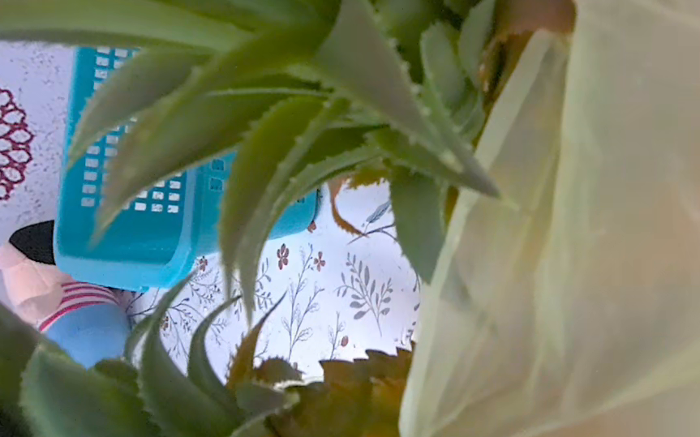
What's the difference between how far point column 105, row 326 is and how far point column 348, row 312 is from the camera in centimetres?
Approx. 24.7 cm
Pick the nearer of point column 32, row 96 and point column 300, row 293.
Point column 300, row 293
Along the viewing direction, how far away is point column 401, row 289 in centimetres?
Approx. 32.1 cm
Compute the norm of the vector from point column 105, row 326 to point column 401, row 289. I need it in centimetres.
Approx. 40.4 cm
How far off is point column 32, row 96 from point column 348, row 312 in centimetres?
Approx. 58.7 cm
